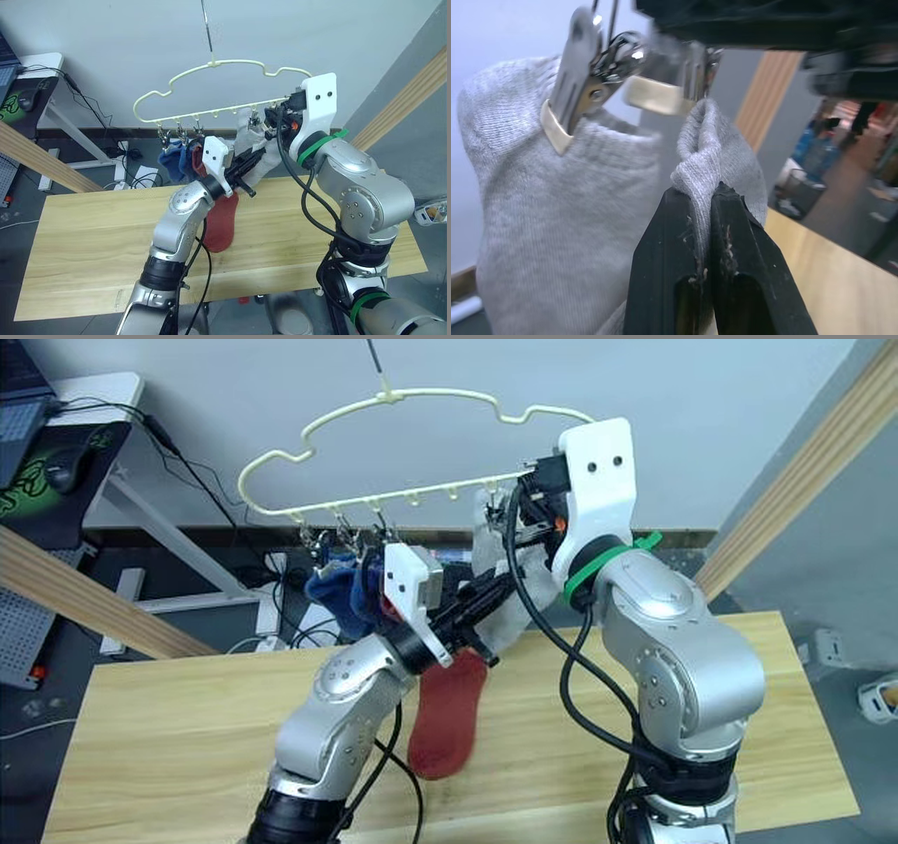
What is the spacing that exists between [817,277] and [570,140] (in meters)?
0.401

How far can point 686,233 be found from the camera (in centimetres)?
6.5

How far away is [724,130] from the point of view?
111 millimetres

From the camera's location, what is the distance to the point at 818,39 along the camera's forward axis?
8.0 cm

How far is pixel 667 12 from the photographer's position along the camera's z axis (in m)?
0.087

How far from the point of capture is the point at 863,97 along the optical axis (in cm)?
8.6

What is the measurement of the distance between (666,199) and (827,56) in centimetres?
6.9

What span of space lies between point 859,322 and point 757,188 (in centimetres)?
33.5

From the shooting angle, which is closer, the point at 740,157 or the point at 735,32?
the point at 735,32

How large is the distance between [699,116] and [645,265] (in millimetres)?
65

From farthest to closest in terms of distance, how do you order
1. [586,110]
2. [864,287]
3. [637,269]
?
[864,287] > [586,110] > [637,269]

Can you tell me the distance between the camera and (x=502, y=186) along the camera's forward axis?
4.34 inches

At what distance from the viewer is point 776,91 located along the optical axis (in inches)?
13.62

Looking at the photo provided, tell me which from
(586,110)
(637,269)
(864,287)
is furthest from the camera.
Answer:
(864,287)

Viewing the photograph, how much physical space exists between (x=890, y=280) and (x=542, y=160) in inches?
20.73

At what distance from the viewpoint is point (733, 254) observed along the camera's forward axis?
61 mm

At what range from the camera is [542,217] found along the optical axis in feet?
0.356

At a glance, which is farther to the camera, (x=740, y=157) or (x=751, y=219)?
(x=740, y=157)

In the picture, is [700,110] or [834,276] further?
[834,276]

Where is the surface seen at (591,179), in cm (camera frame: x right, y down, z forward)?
(-3.1, 0.5, 10.6)

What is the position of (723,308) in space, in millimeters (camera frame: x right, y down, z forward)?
(12, 33, 63)

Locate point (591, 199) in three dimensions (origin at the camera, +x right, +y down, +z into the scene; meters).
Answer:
(-0.031, 0.013, 0.106)
